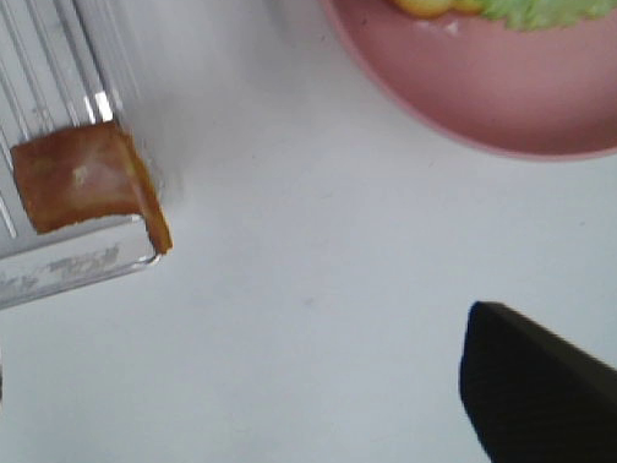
- up/down move to align with the plate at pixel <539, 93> (tool frame) (cm; use signs: + is down): -1.7
- lateral move to align with the plate (cm; count right as positive): 13.7
- the slice at pixel <78, 174> lateral position vs fingertips (cm; positive means right): -6.4
- fingers to the plate forward along the tool axis (cm): 16.0
